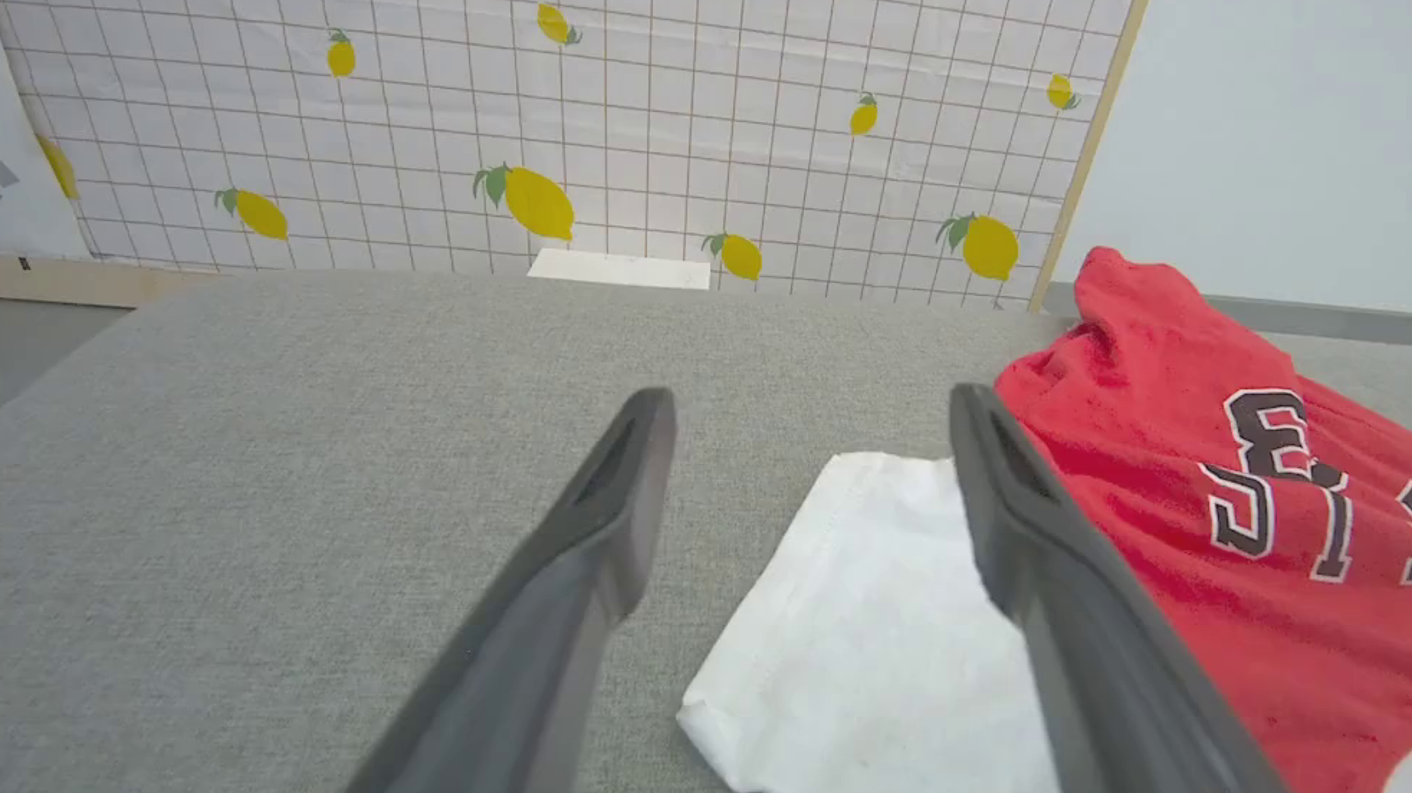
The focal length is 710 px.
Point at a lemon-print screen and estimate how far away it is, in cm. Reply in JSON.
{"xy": [512, 84], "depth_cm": 73.0}
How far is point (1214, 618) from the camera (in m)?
0.231
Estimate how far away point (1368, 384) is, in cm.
41.9
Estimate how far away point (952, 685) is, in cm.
20.0
